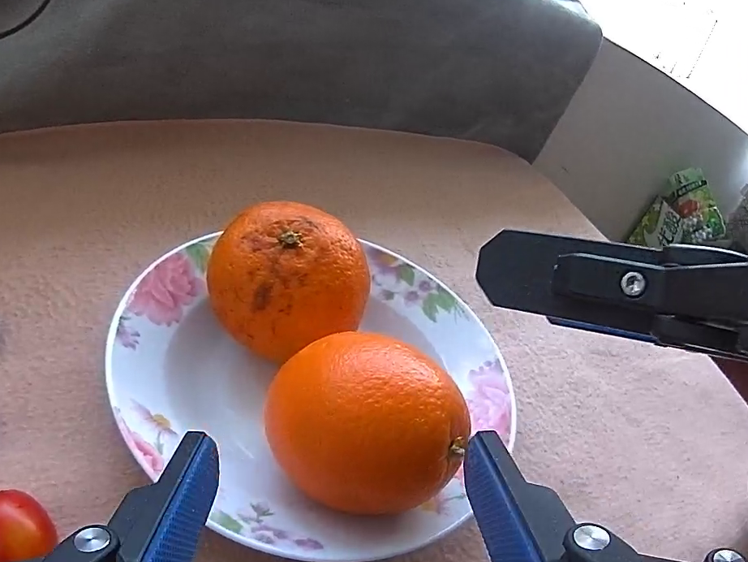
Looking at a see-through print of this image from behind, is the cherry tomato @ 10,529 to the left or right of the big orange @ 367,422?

right

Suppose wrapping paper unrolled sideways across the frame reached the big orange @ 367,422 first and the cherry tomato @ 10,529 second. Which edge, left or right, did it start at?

right

